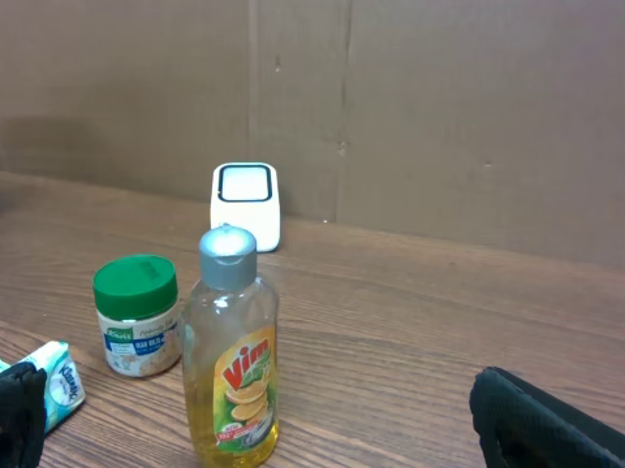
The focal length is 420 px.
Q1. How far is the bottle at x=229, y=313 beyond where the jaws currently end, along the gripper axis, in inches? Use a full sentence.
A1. Moving straight along its axis, the tool tip reaches the level of the bottle at x=229, y=313 after 4.6 in.

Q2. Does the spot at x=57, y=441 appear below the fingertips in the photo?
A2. Yes.

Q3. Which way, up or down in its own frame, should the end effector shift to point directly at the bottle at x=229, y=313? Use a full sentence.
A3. To aim directly at the bottle at x=229, y=313, the end effector must shift, in its own frame, down.

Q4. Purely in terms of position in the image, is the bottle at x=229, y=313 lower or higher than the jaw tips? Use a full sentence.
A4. The bottle at x=229, y=313 is higher in the image.

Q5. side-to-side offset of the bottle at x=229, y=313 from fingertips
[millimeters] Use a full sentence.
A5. The TCP must translate sideways to align with the bottle at x=229, y=313, by 23 mm to the left.

